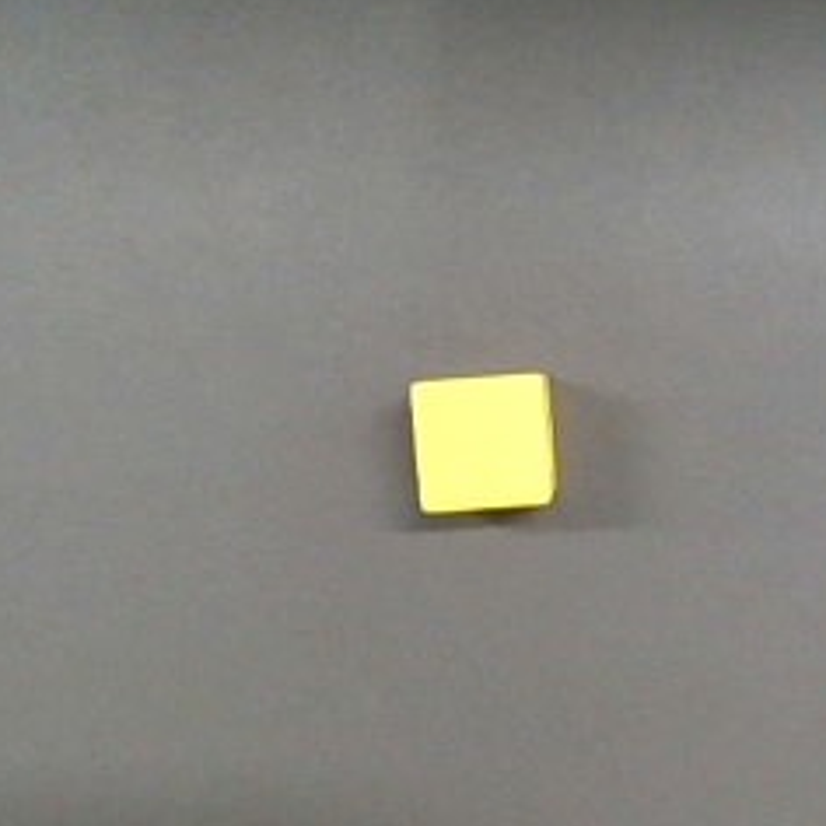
Question: How wide is the small yellow block from the gripper's point of view, in inches?
Answer: 2.0

Question: How far off is the small yellow block from whoever took this picture, in inches?
Answer: 20.3

